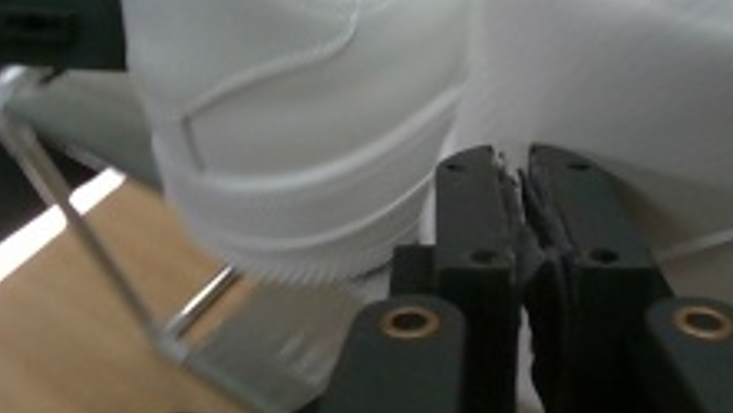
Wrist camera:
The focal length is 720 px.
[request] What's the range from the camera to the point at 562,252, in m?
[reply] Roughly 0.080 metres.
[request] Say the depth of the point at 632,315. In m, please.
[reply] About 0.073 metres from the camera.
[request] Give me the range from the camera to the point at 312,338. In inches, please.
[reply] The camera is 17.5 inches from the point at 312,338.
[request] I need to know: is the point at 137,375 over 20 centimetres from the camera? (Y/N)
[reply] Y
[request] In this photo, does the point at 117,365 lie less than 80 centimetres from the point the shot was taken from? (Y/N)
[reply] Y
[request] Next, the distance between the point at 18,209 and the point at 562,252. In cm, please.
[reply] ~147.0 centimetres
